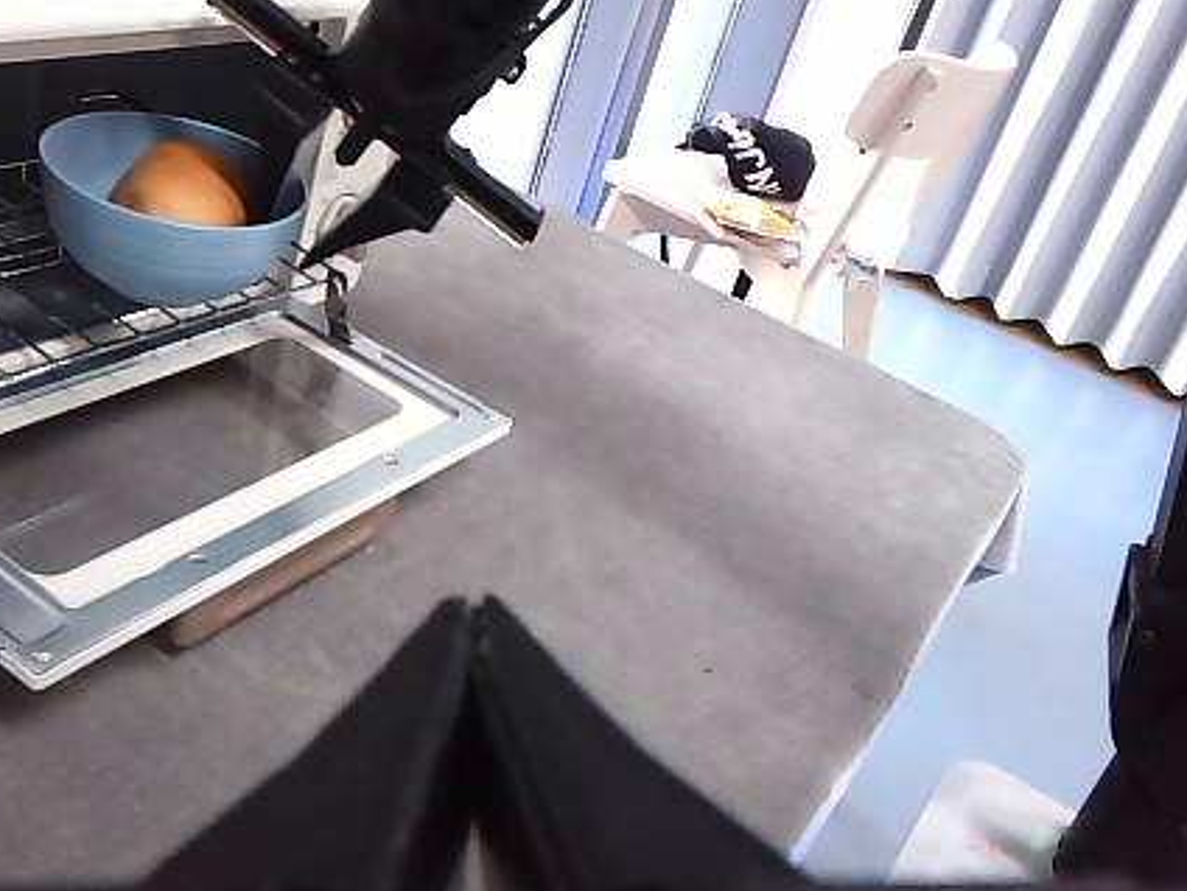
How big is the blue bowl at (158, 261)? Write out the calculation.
Actual size ≈ 13.3 cm
Opposite edges: (48, 207), (300, 207)
Size in pixels = 300 - 48 = 252 px
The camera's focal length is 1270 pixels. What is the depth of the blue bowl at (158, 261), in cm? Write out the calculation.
Depth = focal length × actual size / size in pixels = 1270 × 13.3 / 252 = 67.0 cm
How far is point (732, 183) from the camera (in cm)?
219.7
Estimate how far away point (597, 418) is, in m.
0.76
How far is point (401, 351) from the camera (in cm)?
76.2
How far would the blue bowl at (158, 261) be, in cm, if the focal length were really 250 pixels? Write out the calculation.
Depth = focal length × actual size / size in pixels = 250 × 13.3 / 252 = 13.2 cm
